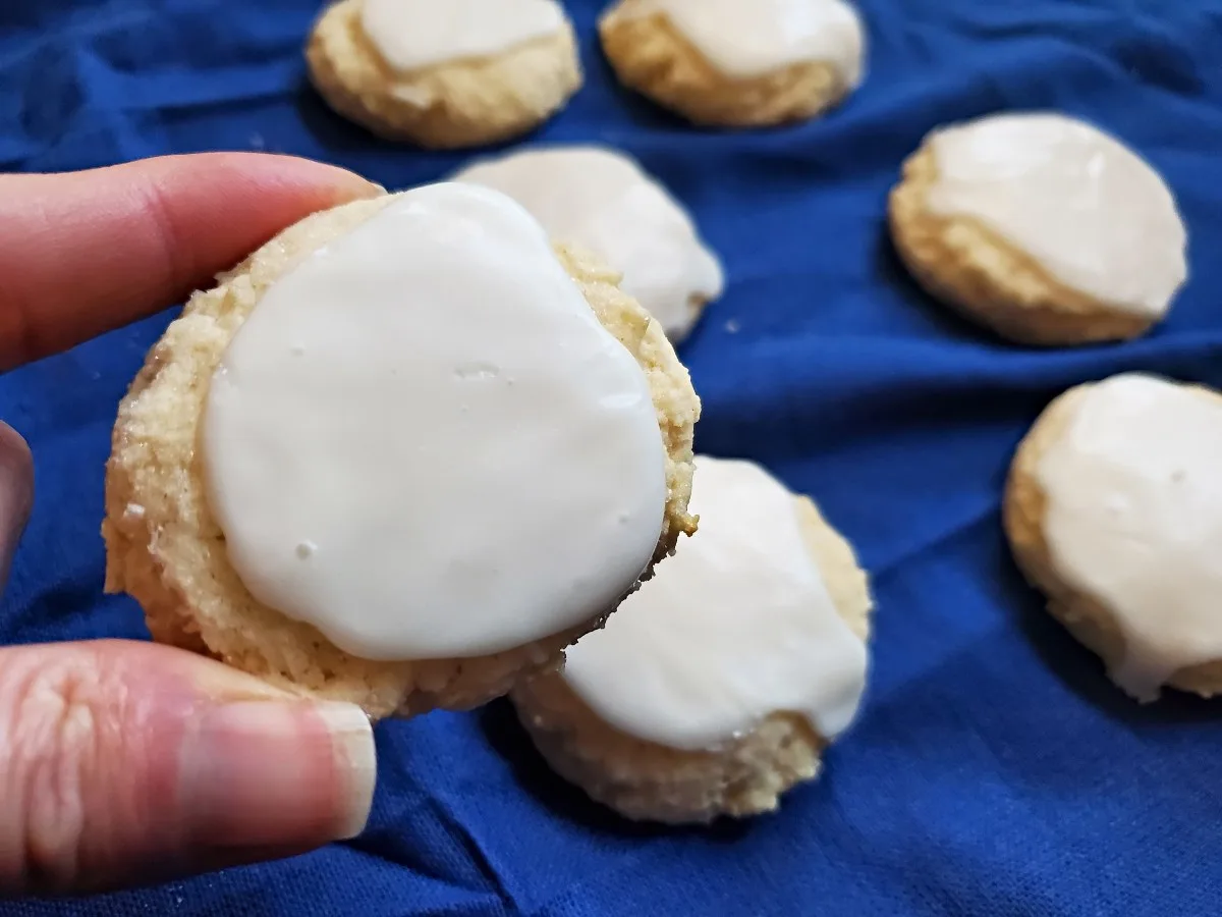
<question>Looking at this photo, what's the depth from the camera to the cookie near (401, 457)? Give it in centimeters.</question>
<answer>14.5</answer>
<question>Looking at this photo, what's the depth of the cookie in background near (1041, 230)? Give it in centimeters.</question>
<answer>26.1</answer>
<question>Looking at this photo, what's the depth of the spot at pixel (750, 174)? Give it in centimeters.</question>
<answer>28.4</answer>
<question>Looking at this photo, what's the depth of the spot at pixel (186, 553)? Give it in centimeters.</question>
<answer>14.5</answer>
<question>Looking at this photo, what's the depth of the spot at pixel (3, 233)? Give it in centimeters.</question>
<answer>17.8</answer>
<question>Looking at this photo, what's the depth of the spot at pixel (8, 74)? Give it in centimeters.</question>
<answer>27.1</answer>
